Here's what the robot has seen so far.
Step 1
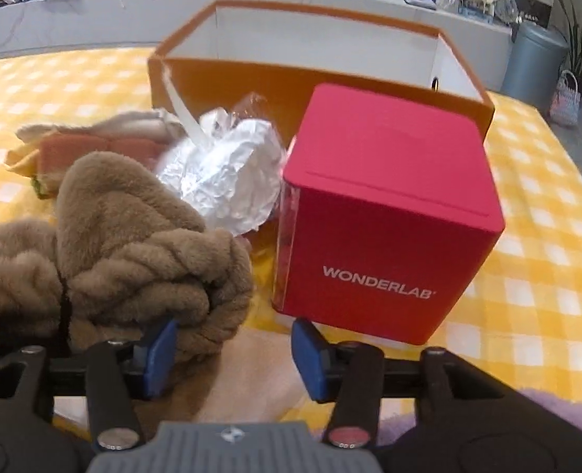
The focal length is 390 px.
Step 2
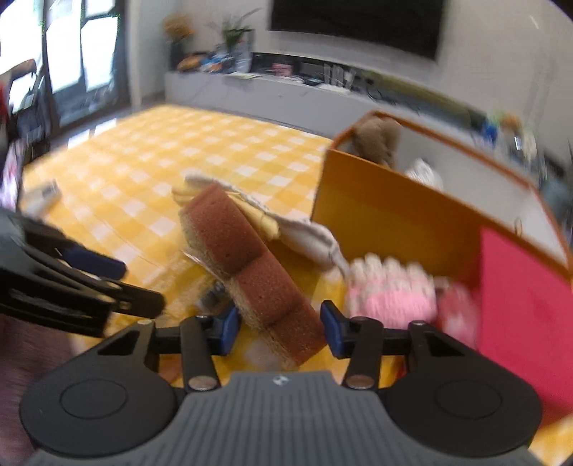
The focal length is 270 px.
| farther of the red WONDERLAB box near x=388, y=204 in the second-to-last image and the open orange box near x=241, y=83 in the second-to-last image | the open orange box |
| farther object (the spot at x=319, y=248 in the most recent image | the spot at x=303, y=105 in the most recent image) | the spot at x=303, y=105 in the most recent image |
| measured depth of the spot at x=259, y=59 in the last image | 1824 mm |
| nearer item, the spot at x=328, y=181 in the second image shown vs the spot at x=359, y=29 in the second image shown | the spot at x=328, y=181 in the second image shown |
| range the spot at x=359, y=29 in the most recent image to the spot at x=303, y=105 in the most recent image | 665 mm |
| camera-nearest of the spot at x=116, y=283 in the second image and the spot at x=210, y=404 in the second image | the spot at x=210, y=404 in the second image |
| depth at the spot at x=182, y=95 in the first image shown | 310 mm |
